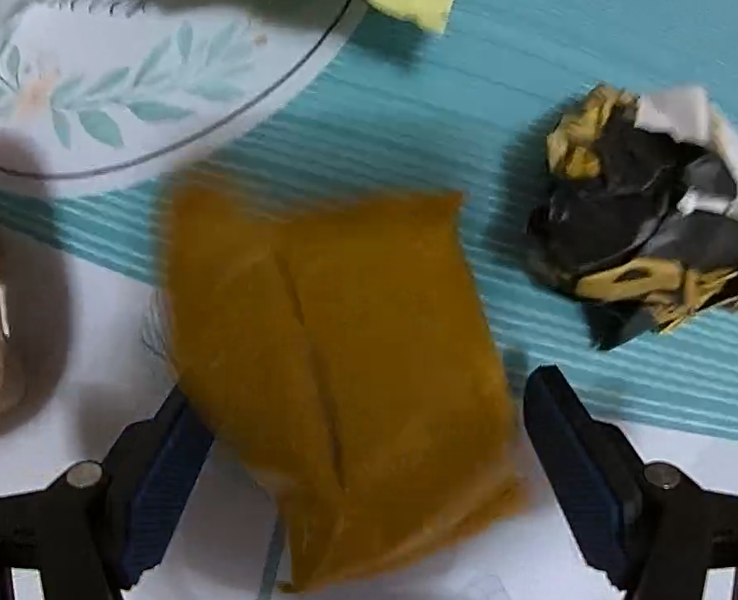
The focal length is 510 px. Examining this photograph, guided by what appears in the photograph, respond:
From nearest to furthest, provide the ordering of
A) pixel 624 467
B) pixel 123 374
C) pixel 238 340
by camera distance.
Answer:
1. pixel 624 467
2. pixel 238 340
3. pixel 123 374

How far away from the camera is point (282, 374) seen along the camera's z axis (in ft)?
0.353

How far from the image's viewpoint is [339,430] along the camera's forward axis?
10.8 cm

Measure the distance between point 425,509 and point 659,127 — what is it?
0.101m

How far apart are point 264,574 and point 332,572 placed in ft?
0.091

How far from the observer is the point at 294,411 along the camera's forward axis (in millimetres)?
107

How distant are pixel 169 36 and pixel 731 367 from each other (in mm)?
225

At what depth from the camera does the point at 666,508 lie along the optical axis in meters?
0.068

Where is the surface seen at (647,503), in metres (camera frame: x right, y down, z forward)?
(0.047, 0.036, 0.072)

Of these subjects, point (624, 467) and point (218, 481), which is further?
point (218, 481)

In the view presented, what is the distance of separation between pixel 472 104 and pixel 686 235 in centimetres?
8.4

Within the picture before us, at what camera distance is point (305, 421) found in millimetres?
107

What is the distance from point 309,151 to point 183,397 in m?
0.080

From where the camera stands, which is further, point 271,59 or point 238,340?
point 271,59

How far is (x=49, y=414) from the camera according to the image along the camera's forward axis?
0.415 feet

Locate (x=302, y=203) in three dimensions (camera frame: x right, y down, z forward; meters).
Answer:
(-0.019, -0.027, 0.140)

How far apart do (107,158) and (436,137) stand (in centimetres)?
10.4

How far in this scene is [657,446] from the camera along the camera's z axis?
0.133m

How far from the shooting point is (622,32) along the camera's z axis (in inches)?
6.21

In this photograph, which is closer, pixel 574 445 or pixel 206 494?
pixel 574 445

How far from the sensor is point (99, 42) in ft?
0.481

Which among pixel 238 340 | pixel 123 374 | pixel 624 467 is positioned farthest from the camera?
pixel 123 374

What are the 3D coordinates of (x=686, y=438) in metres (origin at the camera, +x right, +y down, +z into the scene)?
(0.100, 0.047, 0.134)
